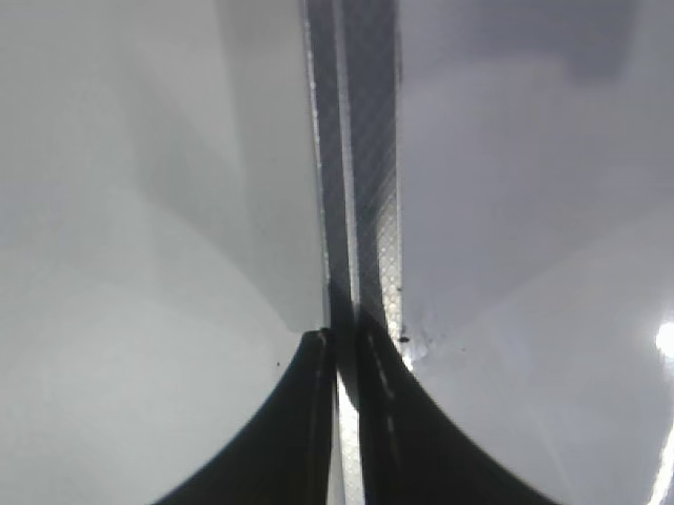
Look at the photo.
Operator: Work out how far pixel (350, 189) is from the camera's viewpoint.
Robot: 9.9 centimetres
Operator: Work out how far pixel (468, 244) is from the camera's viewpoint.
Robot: 10.6 centimetres
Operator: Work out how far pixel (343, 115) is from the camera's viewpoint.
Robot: 9.3 centimetres
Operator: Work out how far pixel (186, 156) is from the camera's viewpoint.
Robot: 9.8 centimetres
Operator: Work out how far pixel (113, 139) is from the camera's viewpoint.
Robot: 9.5 centimetres
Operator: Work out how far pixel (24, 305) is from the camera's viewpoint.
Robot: 10.8 centimetres
